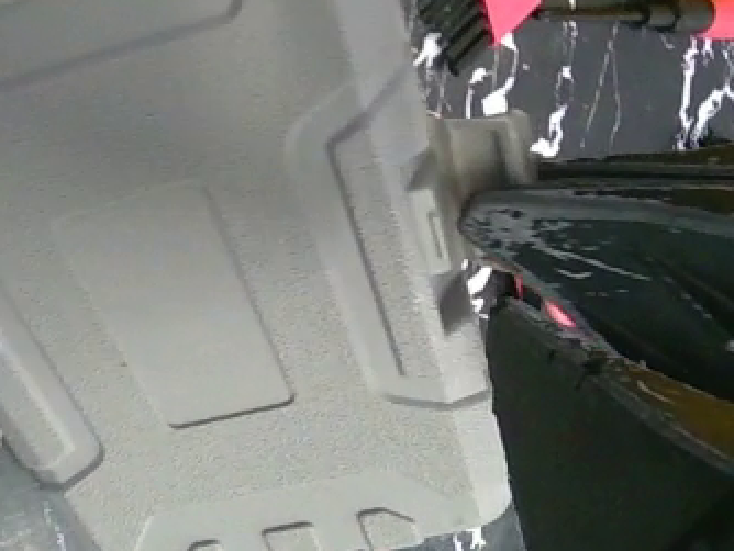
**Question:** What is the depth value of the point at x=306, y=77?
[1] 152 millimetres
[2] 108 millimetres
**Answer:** 1

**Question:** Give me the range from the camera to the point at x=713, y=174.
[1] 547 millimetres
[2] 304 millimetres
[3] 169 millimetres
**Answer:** 3

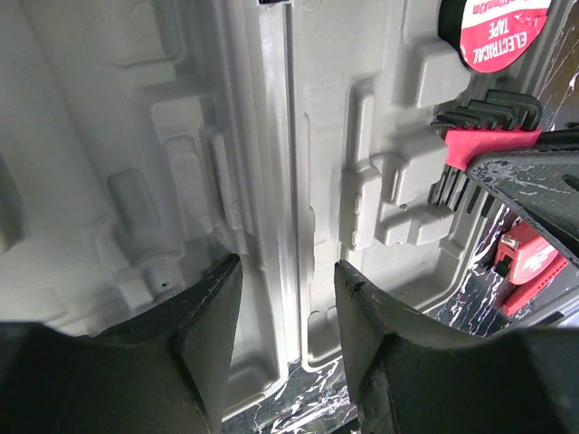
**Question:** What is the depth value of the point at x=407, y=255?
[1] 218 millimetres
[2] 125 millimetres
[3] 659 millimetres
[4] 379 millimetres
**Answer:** 1

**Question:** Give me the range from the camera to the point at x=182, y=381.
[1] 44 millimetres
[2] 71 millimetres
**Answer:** 2

